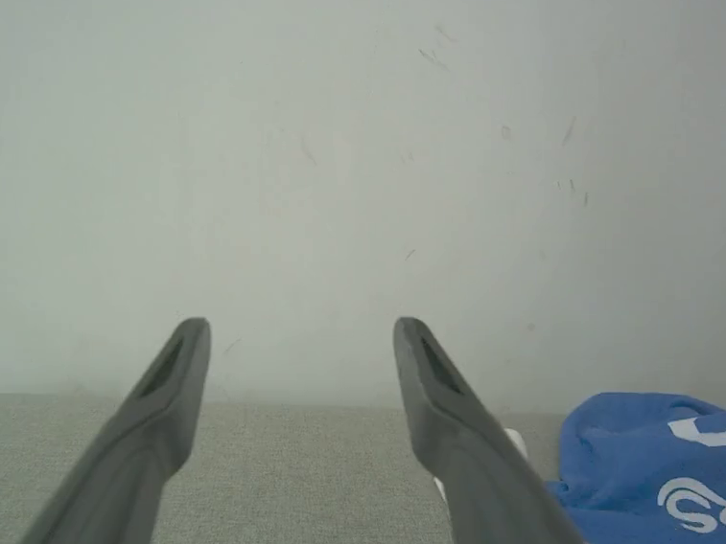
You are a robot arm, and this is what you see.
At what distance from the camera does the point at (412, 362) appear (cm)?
Approx. 9.1 centimeters.
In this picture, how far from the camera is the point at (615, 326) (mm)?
Approx. 581 millimeters.
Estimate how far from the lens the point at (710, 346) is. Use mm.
Approx. 603 millimeters.
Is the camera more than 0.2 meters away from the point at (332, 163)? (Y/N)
Y.
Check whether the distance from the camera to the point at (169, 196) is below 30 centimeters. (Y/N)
N.
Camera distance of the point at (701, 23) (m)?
Approx. 0.464 meters.
